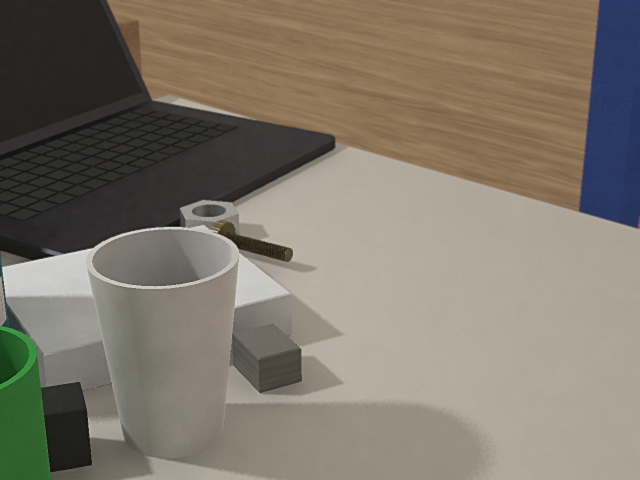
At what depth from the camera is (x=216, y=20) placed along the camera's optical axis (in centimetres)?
482.5

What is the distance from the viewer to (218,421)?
57.0cm

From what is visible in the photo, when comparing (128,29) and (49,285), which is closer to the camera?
(49,285)

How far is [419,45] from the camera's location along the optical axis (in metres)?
4.409

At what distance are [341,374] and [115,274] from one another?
146mm

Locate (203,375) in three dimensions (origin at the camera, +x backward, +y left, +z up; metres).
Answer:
(-0.545, 0.056, -0.065)

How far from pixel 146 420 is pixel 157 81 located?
3.464m

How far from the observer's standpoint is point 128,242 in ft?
1.874

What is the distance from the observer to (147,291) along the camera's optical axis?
0.513 meters

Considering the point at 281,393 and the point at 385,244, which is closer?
the point at 281,393

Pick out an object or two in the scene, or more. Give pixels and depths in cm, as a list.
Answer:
- cup (167, 334): 52.5 cm
- block (267, 357): 61.2 cm

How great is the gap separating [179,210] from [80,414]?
0.311 meters

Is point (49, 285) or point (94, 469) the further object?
point (49, 285)

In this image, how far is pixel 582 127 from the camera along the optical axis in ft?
11.276

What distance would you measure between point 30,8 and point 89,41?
66 mm

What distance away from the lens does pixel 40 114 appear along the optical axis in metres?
0.993

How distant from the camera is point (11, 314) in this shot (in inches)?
25.51

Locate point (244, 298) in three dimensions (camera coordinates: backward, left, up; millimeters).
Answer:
(-662, 44, -34)
